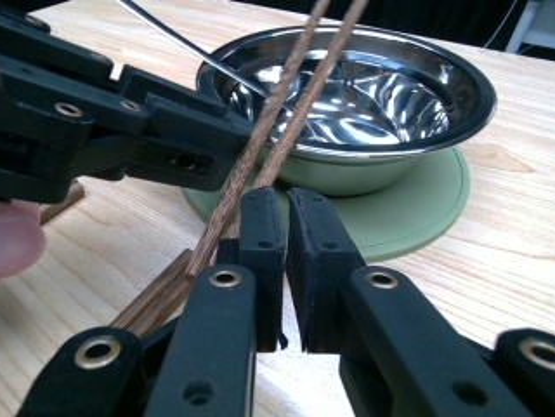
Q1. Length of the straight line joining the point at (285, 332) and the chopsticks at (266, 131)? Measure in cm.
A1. approx. 7.4 centimetres

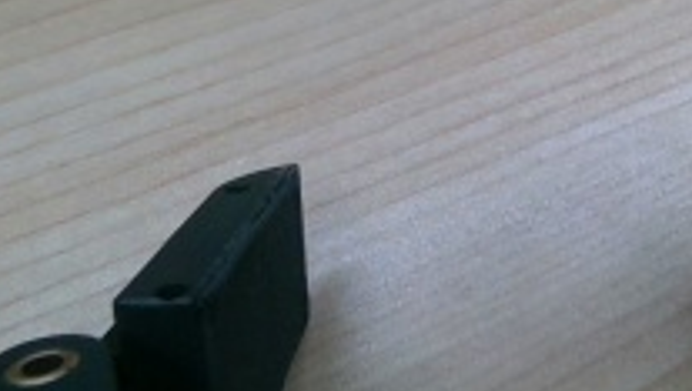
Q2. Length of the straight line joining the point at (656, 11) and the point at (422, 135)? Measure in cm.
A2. approx. 5.1 centimetres

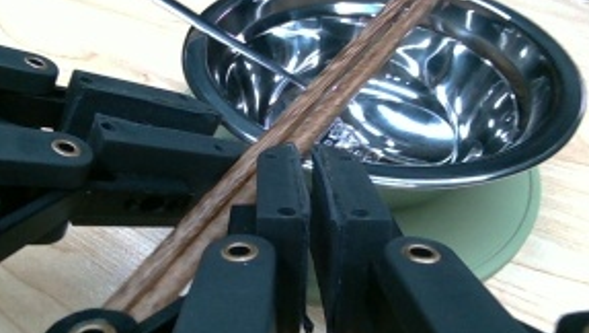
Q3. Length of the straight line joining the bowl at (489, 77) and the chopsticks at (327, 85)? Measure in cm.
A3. approx. 9.1 centimetres

